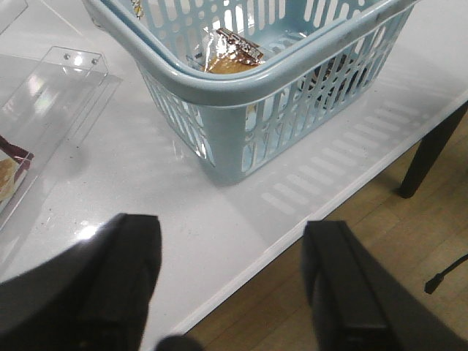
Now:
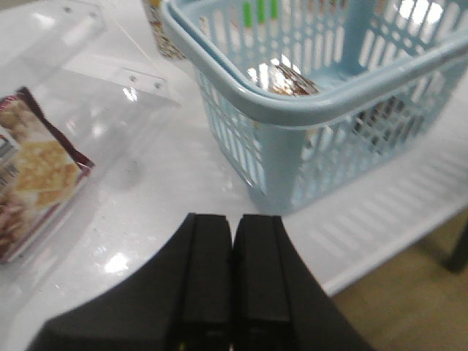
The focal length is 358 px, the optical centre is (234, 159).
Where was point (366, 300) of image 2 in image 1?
hidden
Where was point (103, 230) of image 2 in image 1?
[54, 224]
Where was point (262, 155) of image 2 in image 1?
[205, 131]
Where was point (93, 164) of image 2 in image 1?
[31, 155]
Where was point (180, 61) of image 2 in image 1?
hidden
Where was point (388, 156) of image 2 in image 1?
[334, 110]
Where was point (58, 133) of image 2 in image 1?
out of view
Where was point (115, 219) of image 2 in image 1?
[65, 211]
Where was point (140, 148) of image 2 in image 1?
[82, 132]
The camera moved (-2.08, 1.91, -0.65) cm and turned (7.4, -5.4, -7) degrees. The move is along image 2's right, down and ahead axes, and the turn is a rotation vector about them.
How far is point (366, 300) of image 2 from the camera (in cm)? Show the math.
In image 1: hidden, so can't triangulate
Depth by eye ≈ 113.0 cm
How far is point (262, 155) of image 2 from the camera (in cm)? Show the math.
In image 1: (205, 131)
Lens distortion: small
Without the rotation = (205, 131) rotated by (-7.4, 5.4, 7) degrees = (240, 176)
Disparity in x = 240 - 262 = -22 px
Pixels from centre = 240 - 234 = 6 px
Depth = (focal length · move right - pixels from centre · move ahead) / disparity = (358 · (-2.08) - 6 · (-0.65)) / (-22) = (-744.64 - (-3.9)) / (-22) = -740.74 / (-22) = 33.7 cm
